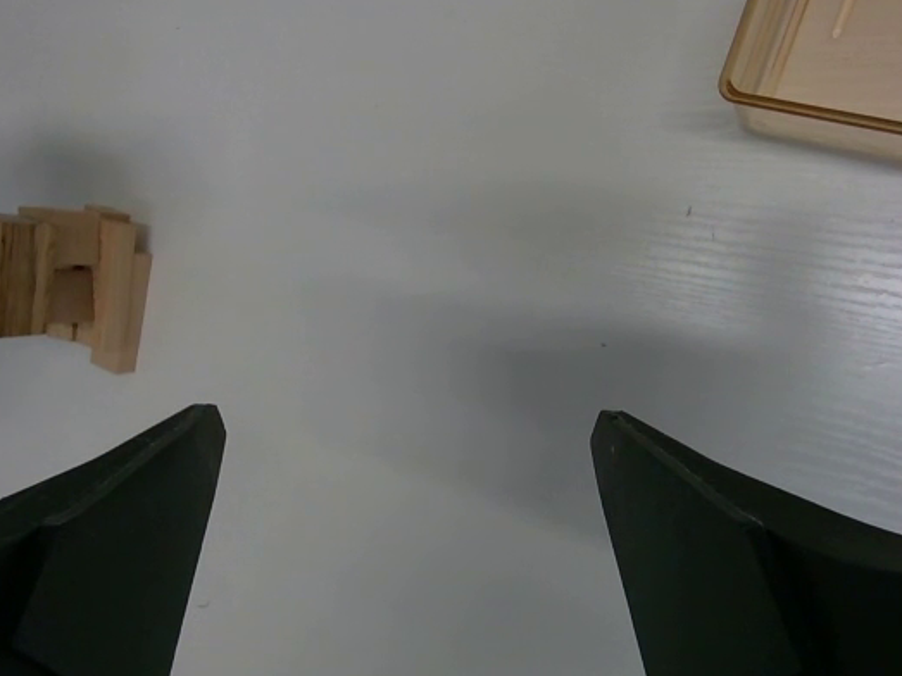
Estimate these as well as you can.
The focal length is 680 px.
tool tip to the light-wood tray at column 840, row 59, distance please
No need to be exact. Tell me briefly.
0.22 meters in a straight line.
